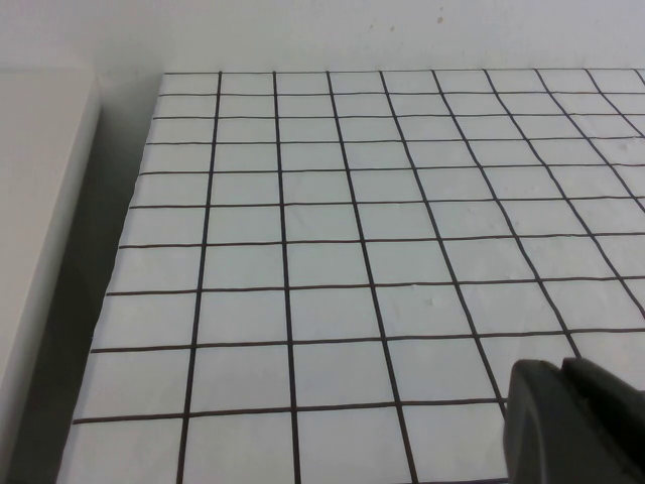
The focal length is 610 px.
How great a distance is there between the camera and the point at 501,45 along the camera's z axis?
0.516m

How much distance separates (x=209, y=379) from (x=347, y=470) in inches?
2.95

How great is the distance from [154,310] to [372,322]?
0.110m

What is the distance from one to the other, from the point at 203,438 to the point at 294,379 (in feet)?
0.160

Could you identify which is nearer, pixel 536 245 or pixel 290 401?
pixel 290 401

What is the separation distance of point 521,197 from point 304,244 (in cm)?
14.9

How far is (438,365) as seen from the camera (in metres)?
0.292

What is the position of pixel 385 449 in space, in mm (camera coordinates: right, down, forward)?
(28, 84, 259)

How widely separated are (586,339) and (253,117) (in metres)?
0.271

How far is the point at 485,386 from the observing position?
11.20 inches

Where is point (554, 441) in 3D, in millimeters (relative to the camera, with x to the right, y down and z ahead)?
(32, 26, 82)

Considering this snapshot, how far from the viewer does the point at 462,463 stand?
25.6cm

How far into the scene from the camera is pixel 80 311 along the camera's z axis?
56.9cm

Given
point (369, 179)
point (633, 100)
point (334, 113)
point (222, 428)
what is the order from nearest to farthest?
point (222, 428) → point (369, 179) → point (334, 113) → point (633, 100)

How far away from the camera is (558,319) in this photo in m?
0.318

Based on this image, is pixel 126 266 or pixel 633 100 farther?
pixel 633 100

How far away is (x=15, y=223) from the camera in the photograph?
1.147ft

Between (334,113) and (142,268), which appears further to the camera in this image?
(334,113)

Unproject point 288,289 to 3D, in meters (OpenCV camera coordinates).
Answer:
(-0.016, 0.021, 0.324)

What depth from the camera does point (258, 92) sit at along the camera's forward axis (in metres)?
0.478

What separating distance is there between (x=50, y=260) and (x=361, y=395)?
191mm

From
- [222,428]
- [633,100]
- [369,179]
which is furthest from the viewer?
[633,100]

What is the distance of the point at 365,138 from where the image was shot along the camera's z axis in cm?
43.7
